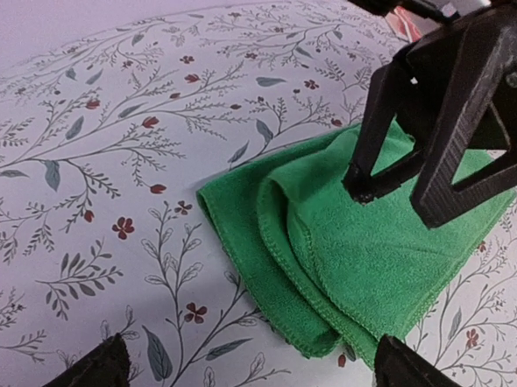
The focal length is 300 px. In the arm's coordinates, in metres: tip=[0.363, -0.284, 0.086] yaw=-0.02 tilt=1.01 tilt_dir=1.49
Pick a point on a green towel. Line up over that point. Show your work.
Green towel: at (336, 270)
Where the gripper would land: (239, 363)
Gap right in the picture ≈ 0.060 m
Gap up in the picture ≈ 0.055 m
Picture right, in the arm's axes = (cos(yaw), sin(yaw)) = (cos(-0.02), sin(-0.02)) = (1.000, -0.020)
Picture up, in the arm's axes = (-sin(yaw), cos(yaw)) = (0.020, 1.000)
Move = gap right · picture right + gap up · picture up = 0.060 · (1.000, -0.020) + 0.055 · (0.020, 1.000) = (0.061, 0.054) m
New position = tip + move = (0.363, -0.284) + (0.061, 0.054) = (0.424, -0.230) m
Distance to move = √(0.061² + 0.054²) = 0.081 m
Lined up before the move (within 0.02 m)? 0.081 ≥ 0.02, so no
